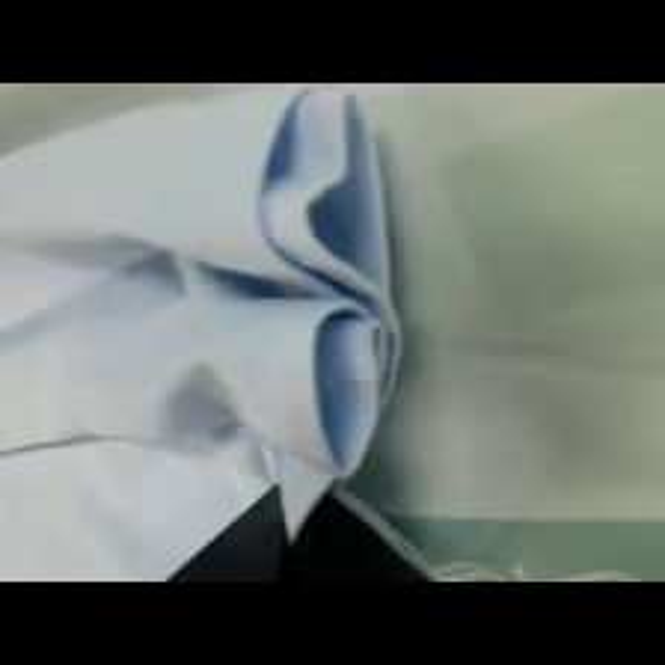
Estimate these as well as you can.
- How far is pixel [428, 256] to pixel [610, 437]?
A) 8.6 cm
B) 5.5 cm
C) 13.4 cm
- B) 5.5 cm
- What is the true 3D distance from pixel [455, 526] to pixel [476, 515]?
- 0.8 cm.
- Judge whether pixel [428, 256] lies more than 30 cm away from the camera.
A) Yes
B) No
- B) No
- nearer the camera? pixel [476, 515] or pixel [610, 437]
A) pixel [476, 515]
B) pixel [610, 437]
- B) pixel [610, 437]
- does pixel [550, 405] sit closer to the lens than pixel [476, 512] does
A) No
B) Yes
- B) Yes
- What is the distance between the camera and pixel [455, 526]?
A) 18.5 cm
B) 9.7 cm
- A) 18.5 cm
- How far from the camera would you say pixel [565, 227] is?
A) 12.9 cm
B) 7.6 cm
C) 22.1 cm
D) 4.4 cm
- A) 12.9 cm
